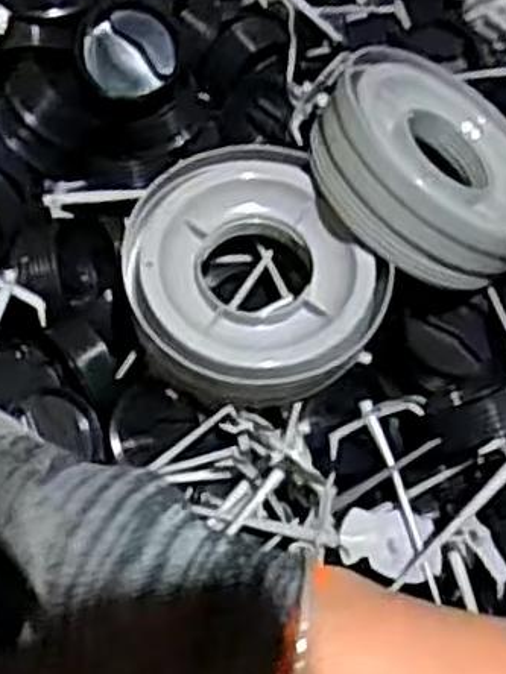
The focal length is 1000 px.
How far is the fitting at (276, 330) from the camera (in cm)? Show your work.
Edges: (122, 277), (394, 277)
True span ≈ 16.9 cm
Span in pixels = 394 - 122 = 272 px
Distance from the camera = focal length × true span / span in pixels = 1000 × 16.9 / 272 = 62.1 cm
